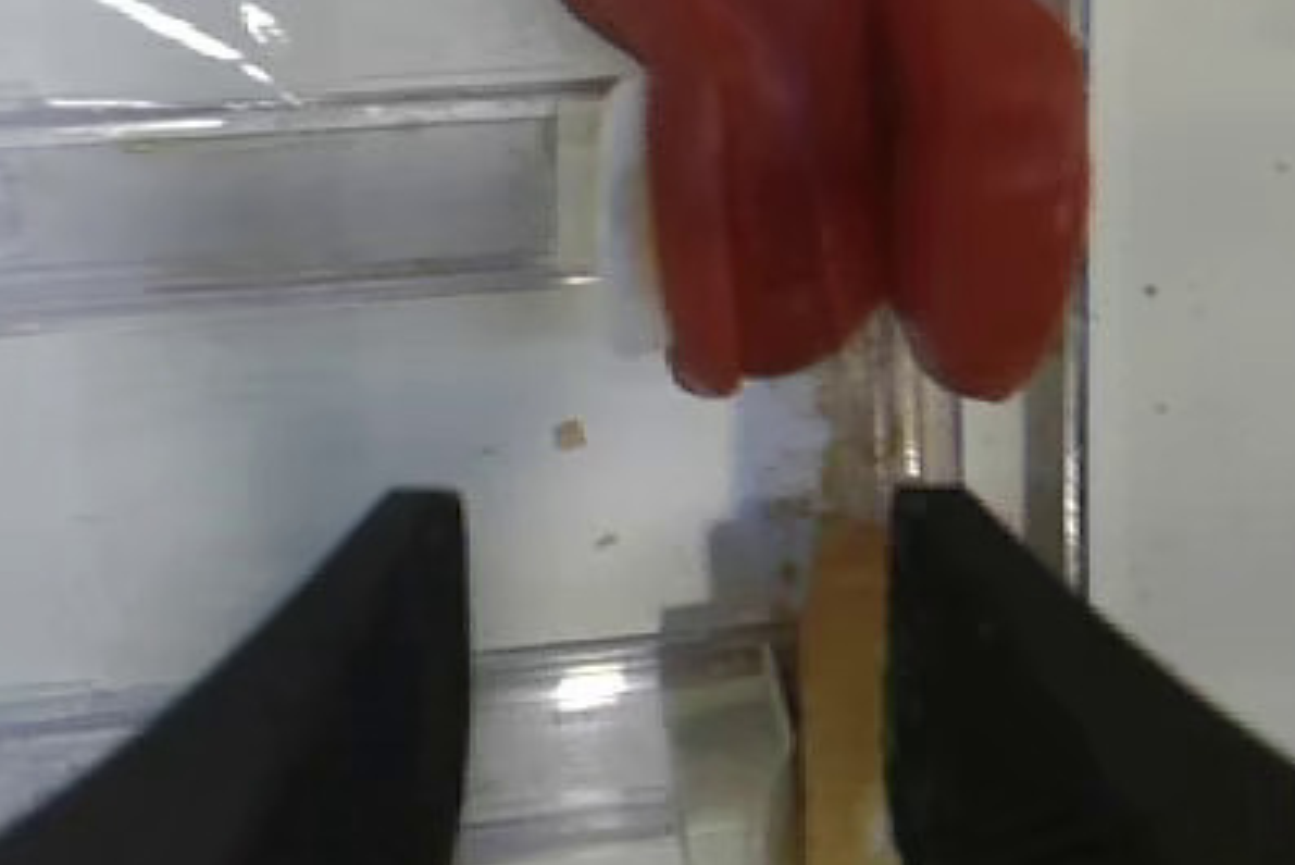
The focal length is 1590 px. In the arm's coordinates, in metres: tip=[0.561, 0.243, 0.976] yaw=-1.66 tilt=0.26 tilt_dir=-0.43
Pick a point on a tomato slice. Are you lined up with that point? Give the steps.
Tomato slice: pixel (986, 79)
Where the gripper would land: (588, 287)
Offset right in the image: about 0.046 m
Offset up in the image: about 0.037 m
Image right, in the arm's axes = (cos(yaw), sin(yaw)) = (cos(-1.66), sin(-1.66)) = (-0.089, -0.996)
Image up, in the arm's axes = (-sin(yaw), cos(yaw)) = (0.996, -0.089)
Move = offset right * image right + offset up * image up = 0.046 * (-0.089, -0.996) + 0.037 * (0.996, -0.089) = (0.033, -0.049) m
New position = tip + move = (0.561, 0.243) + (0.033, -0.049) = (0.594, 0.194) m
Distance to move = sqrt(0.033^2 + (-0.049)^2) = 0.059 m
Lined up (within 0.02 m)? 0.059 >= 0.02, so no
